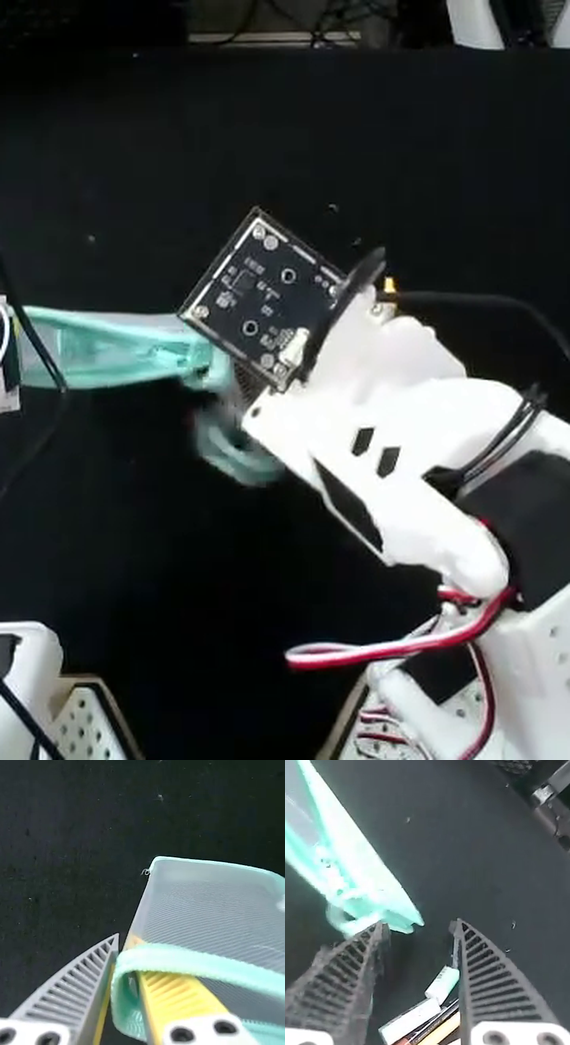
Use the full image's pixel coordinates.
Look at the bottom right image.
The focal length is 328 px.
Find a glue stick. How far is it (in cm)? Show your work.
Pixel: (443, 983)
Opposite edges: (435, 978), (451, 990)
Apparent size = √((451 - 435)² + (990 - 978)²) = 20 px
Physical size ≈ 2.1 cm
Depth = focal length · physical size / apparent size = 328 · 2.1 / 20 = 34.4 cm
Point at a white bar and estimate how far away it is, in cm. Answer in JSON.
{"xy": [409, 1019], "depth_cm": 31.7}
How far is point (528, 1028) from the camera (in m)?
0.079
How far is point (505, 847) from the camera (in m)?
0.445
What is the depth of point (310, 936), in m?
0.319
